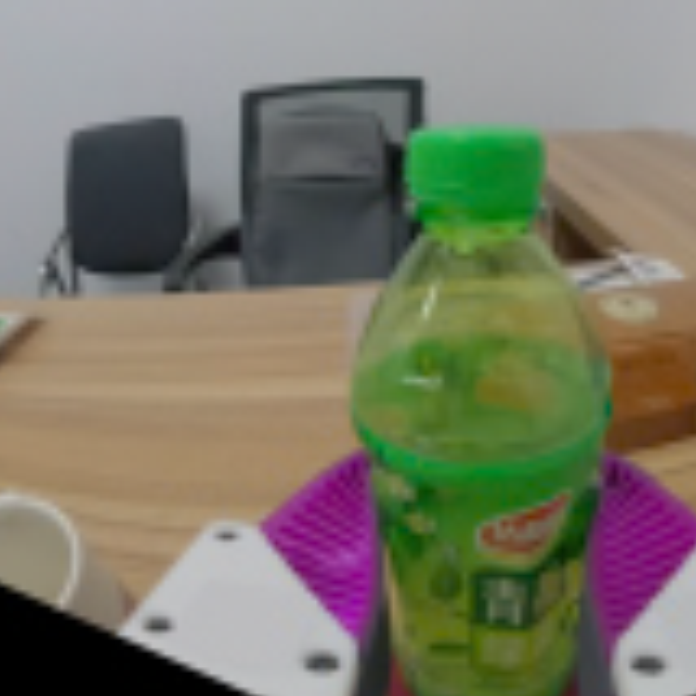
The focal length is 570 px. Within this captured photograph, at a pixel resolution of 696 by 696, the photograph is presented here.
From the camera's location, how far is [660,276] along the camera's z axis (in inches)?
14.52

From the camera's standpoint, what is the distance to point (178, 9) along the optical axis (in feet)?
3.641

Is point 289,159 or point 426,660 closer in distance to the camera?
point 426,660

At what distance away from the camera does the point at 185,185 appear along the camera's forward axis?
1.196 meters

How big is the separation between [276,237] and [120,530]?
0.747 meters

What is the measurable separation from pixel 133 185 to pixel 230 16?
0.439m

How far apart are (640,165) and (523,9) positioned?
2.056ft

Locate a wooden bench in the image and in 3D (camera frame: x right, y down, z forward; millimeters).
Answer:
[139, 393], at (-135, 35, 350)

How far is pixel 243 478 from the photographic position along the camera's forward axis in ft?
0.913

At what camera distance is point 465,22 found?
3.490 feet

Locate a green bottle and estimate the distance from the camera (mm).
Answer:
[484, 406], 85 mm

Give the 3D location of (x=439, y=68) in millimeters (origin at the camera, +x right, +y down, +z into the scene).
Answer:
(184, -605, 1121)

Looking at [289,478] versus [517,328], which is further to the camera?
[289,478]

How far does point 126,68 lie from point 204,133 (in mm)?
268

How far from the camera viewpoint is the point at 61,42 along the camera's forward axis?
3.822ft

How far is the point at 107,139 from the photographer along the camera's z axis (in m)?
1.168

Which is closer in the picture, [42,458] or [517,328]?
[517,328]

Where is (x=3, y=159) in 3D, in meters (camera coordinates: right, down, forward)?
(-1.019, -0.443, 1.328)

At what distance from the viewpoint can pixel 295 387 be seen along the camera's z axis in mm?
343
